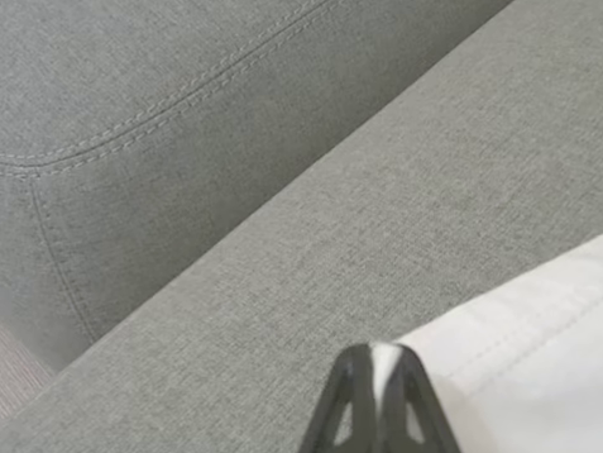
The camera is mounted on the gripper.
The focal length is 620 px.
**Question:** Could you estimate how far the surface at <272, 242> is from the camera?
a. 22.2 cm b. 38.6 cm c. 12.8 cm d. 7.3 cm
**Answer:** a

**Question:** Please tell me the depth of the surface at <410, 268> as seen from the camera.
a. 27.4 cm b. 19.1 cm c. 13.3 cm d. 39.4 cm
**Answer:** b

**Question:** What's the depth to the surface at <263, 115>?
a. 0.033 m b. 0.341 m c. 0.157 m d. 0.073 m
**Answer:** b

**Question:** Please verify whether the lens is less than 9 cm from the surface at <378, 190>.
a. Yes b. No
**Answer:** b

